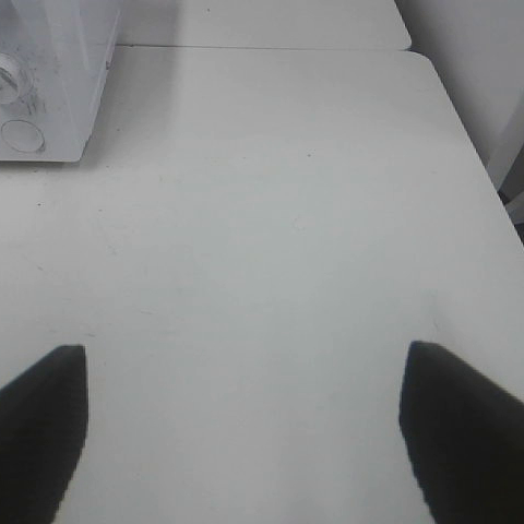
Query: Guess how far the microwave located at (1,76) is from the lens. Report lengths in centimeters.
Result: Approximately 43 centimeters.
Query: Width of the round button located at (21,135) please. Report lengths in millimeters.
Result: I'd say 36 millimeters.
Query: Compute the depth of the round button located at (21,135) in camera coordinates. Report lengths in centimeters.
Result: About 49 centimeters from the camera.
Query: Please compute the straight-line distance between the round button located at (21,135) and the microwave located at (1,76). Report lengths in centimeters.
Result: It comes to 7 centimeters.
